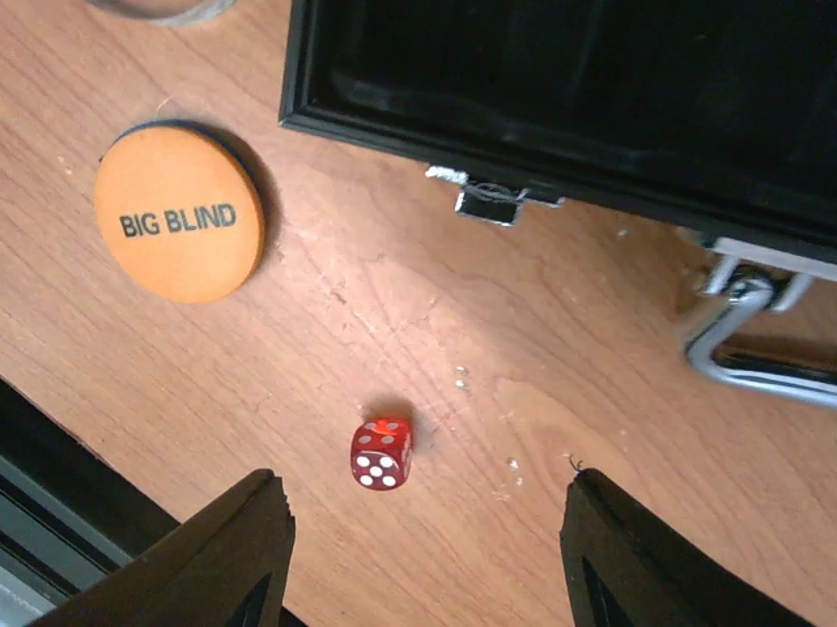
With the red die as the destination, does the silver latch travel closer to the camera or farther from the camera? farther
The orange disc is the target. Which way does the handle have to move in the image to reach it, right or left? left
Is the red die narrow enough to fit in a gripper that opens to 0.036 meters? yes
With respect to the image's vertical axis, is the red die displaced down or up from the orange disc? down
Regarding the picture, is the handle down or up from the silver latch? down
